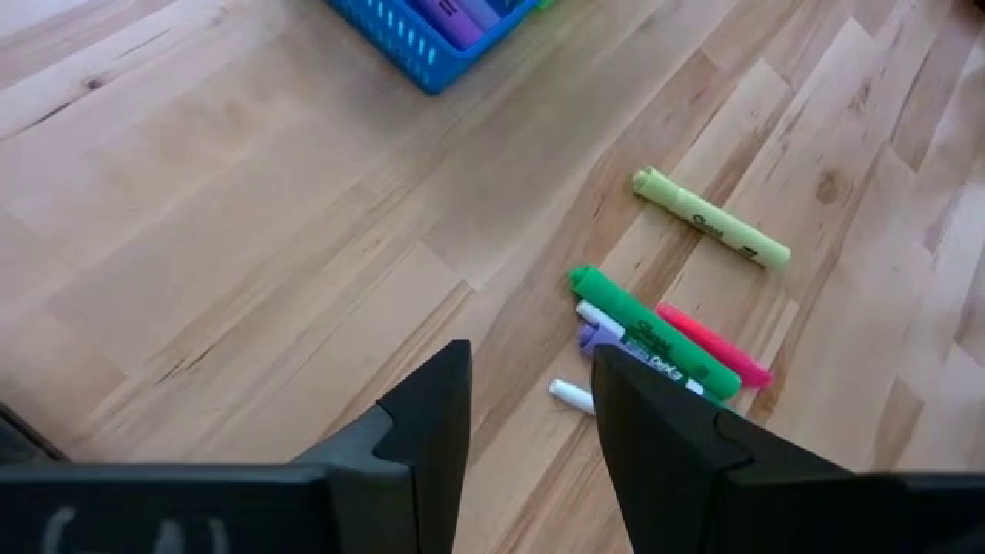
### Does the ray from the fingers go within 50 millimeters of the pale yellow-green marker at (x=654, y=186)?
no

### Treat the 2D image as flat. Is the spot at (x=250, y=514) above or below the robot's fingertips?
In the 2D image, the spot at (x=250, y=514) is below the robot's fingertips.

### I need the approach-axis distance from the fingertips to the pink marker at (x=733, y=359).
Roughly 178 millimeters ahead of the tips.

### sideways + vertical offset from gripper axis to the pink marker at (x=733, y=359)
Move the gripper 137 millimeters right and 96 millimeters down.

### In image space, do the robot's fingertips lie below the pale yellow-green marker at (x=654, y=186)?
Yes.

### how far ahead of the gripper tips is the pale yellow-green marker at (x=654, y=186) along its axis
226 millimeters.

